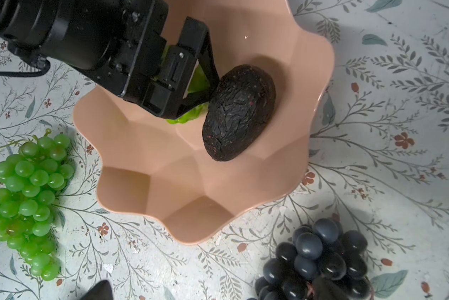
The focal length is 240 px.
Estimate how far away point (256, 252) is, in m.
0.244
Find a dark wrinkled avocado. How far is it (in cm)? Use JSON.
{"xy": [238, 112], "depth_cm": 21.2}
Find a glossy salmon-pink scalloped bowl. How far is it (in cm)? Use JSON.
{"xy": [181, 190], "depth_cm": 25.4}
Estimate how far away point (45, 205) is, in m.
0.308
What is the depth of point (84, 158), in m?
0.328
